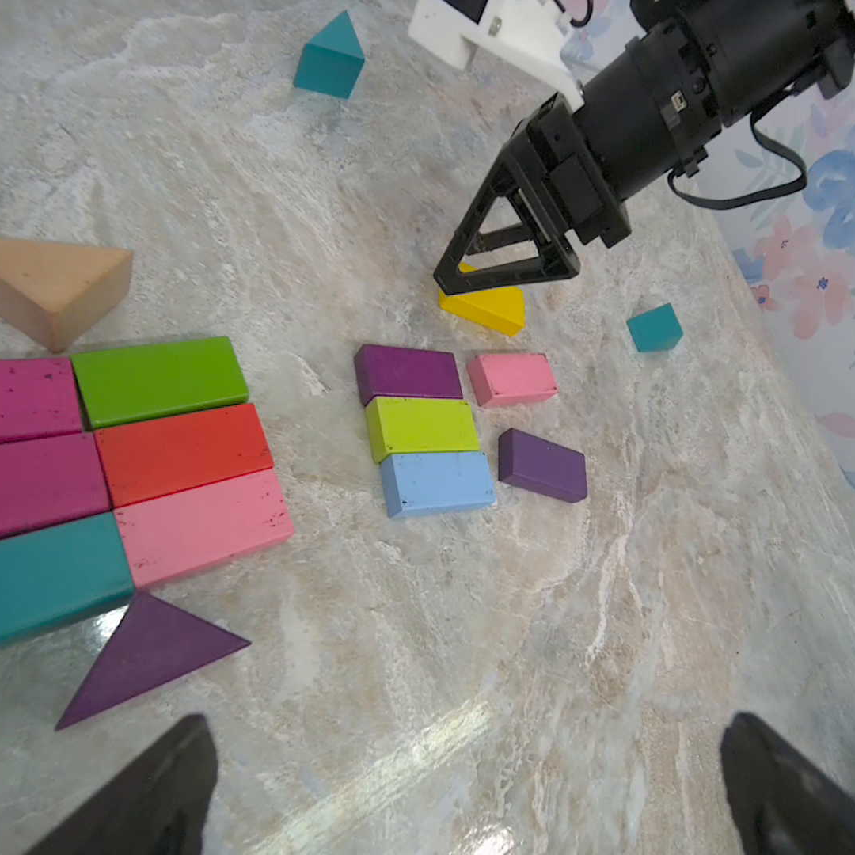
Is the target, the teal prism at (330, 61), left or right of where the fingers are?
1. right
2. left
2.
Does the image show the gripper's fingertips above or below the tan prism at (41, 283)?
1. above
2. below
2.
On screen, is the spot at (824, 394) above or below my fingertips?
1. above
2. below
1.
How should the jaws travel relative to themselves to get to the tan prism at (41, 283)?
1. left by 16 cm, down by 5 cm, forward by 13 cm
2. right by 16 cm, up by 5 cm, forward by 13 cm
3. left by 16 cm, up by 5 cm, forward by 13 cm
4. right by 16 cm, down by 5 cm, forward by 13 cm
3.
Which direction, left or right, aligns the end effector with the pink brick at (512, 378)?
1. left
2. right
2.
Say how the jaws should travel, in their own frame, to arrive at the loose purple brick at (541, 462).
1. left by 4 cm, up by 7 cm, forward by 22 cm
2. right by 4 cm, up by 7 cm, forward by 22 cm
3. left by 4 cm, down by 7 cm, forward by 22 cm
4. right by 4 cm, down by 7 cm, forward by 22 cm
4.
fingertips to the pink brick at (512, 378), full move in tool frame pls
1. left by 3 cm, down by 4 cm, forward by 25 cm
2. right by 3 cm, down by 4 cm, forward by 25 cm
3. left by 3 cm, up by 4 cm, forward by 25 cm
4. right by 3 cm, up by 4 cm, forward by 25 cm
2.
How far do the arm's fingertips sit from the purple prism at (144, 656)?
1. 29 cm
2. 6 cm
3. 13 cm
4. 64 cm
3.
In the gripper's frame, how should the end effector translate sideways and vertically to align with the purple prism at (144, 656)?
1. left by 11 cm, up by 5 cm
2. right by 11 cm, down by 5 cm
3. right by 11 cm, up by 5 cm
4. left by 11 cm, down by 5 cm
4.
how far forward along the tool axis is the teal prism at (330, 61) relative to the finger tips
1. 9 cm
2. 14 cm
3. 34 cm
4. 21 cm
3.
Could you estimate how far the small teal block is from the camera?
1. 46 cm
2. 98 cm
1.
